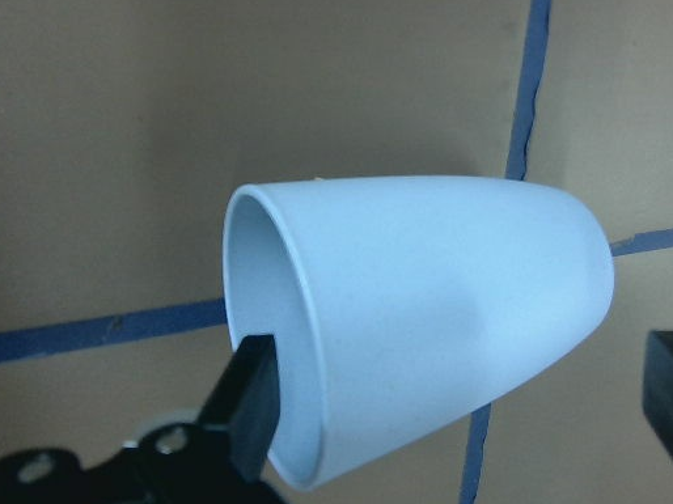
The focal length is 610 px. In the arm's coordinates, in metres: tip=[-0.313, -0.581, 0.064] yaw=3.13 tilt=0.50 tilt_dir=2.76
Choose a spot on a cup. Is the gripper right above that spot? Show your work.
Cup: at (414, 297)
Going straight down, the gripper lands at: (459, 349)
Error right in the image ≈ -0.014 m
Error up in the image ≈ 0.022 m
Image right, in the arm's axes = (cos(yaw), sin(yaw)) = (cos(3.13), sin(3.13)) = (-1.000, 0.012)
Image up, in the arm's axes = (-sin(yaw), cos(yaw)) = (-0.012, -1.000)
Move = error right * image right + error up * image up = -0.014 * (-1.000, 0.012) + 0.022 * (-0.012, -1.000) = (0.014, -0.022) m
Goal = tip + move = (-0.313, -0.581) + (0.014, -0.022) = (-0.299, -0.603) m
Length of the move = sqrt(0.014^2 + (-0.022)^2) = 0.026 m
Lined up (within 0.02 m)? 0.026 >= 0.02, so no
